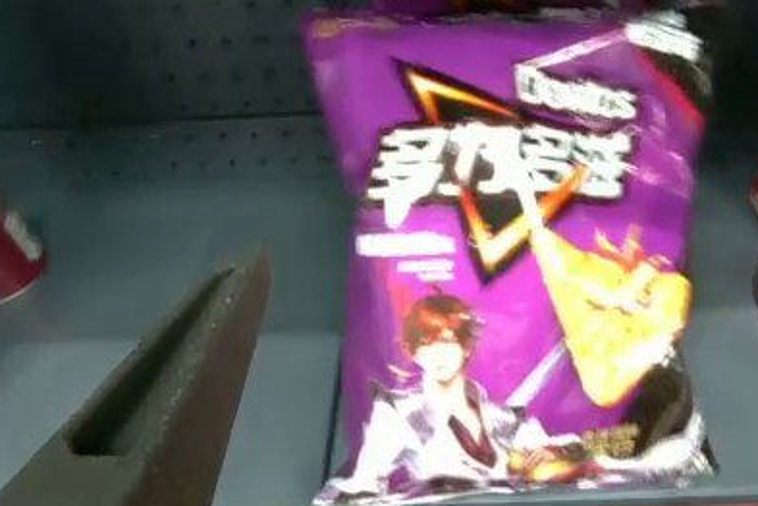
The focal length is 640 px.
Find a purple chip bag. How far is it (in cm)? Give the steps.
Location: (515, 124)
Endpoints: (506, 17), (518, 490)
Size in the image = √((518 - 506)² + (490 - 17)²) = 473 px
True size ≈ 22.2 cm
Distance = focal length × true size / size in the image = 640 × 22.2 / 473 = 30.0 cm
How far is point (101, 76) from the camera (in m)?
0.46
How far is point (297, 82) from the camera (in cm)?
46.3
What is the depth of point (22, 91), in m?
0.47
